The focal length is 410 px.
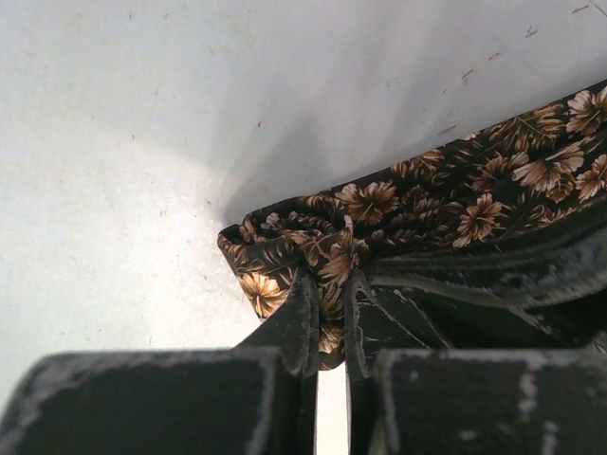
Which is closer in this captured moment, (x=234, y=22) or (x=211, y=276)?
(x=234, y=22)

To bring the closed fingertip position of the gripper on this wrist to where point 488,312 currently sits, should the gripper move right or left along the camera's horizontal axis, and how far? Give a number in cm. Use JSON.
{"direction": "right", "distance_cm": 3.9}

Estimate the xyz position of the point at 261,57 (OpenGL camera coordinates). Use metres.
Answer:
(-0.014, 0.058, -0.141)

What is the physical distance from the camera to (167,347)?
207mm

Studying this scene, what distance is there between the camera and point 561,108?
0.491 feet

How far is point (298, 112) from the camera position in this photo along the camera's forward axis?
0.496ft

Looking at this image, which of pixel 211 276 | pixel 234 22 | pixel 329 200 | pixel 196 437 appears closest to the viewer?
pixel 196 437

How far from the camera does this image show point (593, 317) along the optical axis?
8.5 centimetres

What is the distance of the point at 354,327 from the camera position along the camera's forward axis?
0.297 ft

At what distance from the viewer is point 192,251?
17.6 cm

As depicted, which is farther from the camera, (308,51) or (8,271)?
(8,271)

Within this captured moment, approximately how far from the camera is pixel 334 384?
0.745 feet

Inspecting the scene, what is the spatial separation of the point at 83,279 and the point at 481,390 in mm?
181

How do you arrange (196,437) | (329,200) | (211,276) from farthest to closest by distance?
(211,276) > (329,200) > (196,437)

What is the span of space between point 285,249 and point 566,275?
8.5 cm

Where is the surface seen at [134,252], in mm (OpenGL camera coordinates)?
(-69, -10, -174)

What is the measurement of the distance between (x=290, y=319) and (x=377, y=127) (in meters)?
0.091

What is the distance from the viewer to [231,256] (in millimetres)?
160

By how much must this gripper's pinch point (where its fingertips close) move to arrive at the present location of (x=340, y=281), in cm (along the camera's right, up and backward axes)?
(-0.1, 0.1, 2.1)

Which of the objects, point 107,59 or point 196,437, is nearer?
point 196,437

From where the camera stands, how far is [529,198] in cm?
16.6

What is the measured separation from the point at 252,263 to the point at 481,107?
107 millimetres

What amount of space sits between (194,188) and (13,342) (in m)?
0.112

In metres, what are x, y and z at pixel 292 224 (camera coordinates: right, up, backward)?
(-0.004, 0.001, -0.159)

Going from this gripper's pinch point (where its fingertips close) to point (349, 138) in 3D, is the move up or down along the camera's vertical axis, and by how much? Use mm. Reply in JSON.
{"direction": "up", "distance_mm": 52}

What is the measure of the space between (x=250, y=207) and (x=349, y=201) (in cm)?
4.0

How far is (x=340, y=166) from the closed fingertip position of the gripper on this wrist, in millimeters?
45
